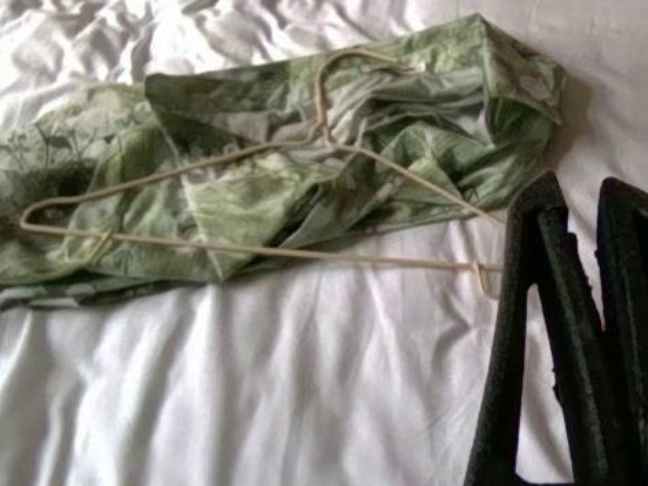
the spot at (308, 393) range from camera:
24.4 inches
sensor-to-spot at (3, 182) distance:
28.5 inches
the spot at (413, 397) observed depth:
23.6 inches
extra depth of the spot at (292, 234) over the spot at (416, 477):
4.8 inches
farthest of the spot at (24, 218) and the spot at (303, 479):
the spot at (24, 218)
